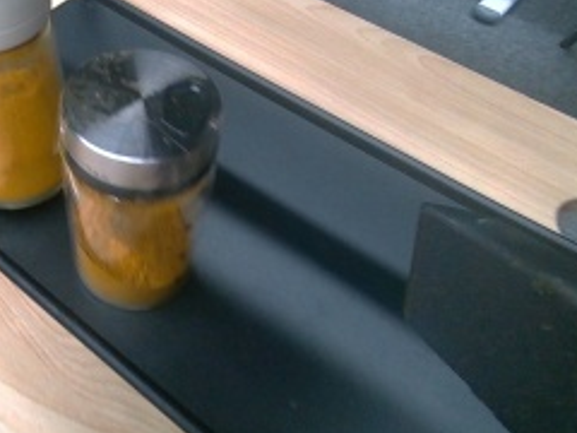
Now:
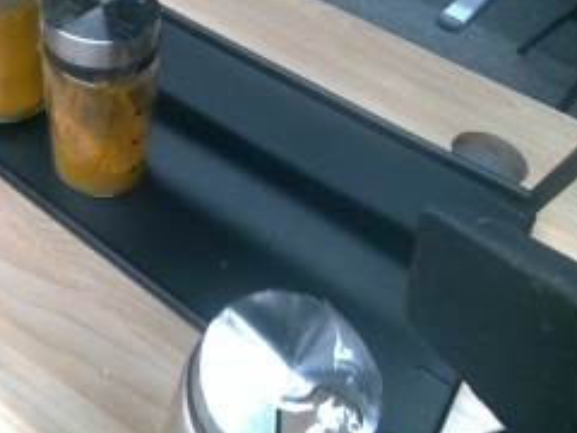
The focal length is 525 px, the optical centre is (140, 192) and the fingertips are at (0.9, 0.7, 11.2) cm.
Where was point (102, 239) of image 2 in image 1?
[135, 368]
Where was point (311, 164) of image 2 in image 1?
[390, 256]
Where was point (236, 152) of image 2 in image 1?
[298, 240]
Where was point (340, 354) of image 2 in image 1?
out of view
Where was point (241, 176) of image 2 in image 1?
[306, 274]
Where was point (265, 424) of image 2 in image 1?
out of view
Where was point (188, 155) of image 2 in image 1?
[240, 244]
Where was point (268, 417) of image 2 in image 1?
out of view
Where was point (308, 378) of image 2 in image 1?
out of view
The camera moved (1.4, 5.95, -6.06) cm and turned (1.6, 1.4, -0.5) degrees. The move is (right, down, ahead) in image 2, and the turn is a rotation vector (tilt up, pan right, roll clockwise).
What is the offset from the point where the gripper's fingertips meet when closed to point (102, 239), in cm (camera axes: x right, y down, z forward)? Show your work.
Same point in image 1: (135, 368)
Lens distortion: small
Corrected for the turn = (135, 368) rotated by (-1.6, -1.4, 0.5) degrees = (120, 384)
Shift in y = 384 − 239 = 145 px
Pixels from centre = 384 − 192 = 192 px
Depth = (focal length × move down − pixels from centre × move ahead) ÷ shift = (525 × 5.95 − 192 × (-6.06)) ÷ 145 = (3123.75 − (-1163.52)) ÷ 145 = 4287.27 ÷ 145 = 29.6 cm
Right of the camera = (x − centre x) × depth ÷ focal length = (102 − 140) × 29.6 ÷ 525 = -2.1 cm
Down from the camera = (y − centre y) × depth ÷ focal length = (239 − 192) × 29.6 ÷ 525 = 2.6 cm
From the fingertips = (right, down, depth) − fingertips = (-2.1, 2.6, 29.6) − (0.9, 0.7, 11.2) = (-3.0, 1.9, 18.4) cm
If I closed now, would that point be between the fingertips? no
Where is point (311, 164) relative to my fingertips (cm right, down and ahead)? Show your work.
Same point in image 1: (390, 256)
Lens distortion: small
Corrected for the turn = (390, 256) rotated by (-1.6, -1.4, 0.5) degrees = (375, 272)
Shift in y = 272 − 164 = 108 px
Pixels from centre = 272 − 192 = 80 px
Depth = (focal length × move down − pixels from centre × move ahead) ÷ shift = (525 × 5.95 − 80 × (-6.06)) ÷ 108 = (3123.75 − (-484.8)) ÷ 108 = 3608.55 ÷ 108 = 33.4 cm
Right of the camera = (x − centre x) × depth ÷ focal length = (311 − 140) × 33.4 ÷ 525 = 10.9 cm
Down from the camera = (y − centre y) × depth ÷ focal length = (164 − 192) × 33.4 ÷ 525 = -1.8 cm
From the fingertips = (right, down, depth) − fingertips = (10.9, -1.8, 33.4) − (0.9, 0.7, 11.2) = (10.0, -2.5, 22.2) cm
If I closed now, would that point be between the fingertips? no
